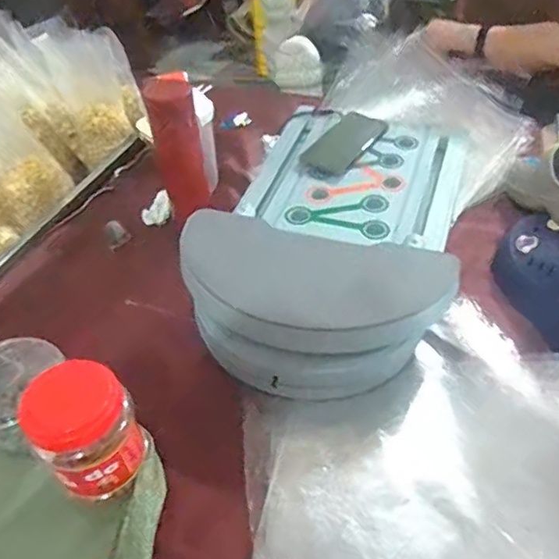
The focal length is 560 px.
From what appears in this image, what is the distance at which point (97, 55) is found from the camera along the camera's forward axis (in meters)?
0.902

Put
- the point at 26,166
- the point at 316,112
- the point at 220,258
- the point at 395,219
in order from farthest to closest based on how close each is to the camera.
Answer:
the point at 316,112 → the point at 26,166 → the point at 395,219 → the point at 220,258

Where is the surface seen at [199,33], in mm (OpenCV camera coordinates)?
(-369, -1149, 2715)

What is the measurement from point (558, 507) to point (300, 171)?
546 mm

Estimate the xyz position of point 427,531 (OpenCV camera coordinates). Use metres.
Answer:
(0.140, 0.238, 0.517)

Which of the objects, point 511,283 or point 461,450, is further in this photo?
point 511,283

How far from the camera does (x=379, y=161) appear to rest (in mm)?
838

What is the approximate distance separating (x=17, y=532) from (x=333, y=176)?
585 millimetres

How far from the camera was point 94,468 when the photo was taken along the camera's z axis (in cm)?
51.8

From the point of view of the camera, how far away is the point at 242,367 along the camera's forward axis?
62.8cm

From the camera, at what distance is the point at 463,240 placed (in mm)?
788

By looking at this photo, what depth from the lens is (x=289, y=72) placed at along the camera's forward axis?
4.016ft

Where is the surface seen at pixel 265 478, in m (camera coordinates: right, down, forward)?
(-0.013, 0.202, 0.565)

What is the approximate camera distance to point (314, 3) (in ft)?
4.285

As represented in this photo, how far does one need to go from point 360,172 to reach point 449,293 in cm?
29.1

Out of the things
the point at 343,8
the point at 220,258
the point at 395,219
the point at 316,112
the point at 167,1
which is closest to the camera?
the point at 220,258

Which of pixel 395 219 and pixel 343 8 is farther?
pixel 343 8

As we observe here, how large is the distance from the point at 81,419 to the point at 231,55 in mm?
2301

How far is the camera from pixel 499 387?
60.9cm

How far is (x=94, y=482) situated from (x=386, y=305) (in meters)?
0.334

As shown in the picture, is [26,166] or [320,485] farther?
[26,166]

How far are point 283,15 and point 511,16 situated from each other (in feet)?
1.898

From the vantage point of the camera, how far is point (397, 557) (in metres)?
0.501
